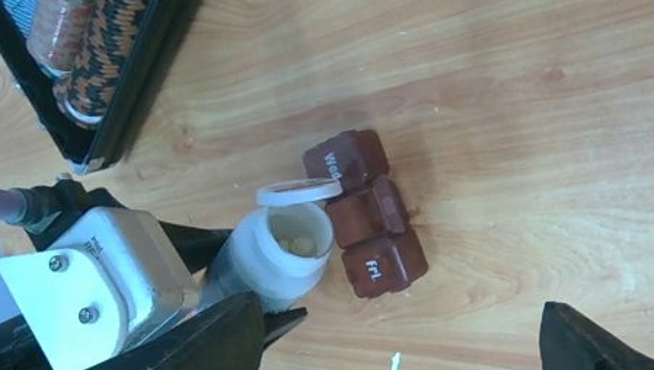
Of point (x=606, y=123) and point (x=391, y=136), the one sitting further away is point (x=391, y=136).
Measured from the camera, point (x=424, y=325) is 343 mm away.
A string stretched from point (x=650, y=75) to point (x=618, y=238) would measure 70 mm.
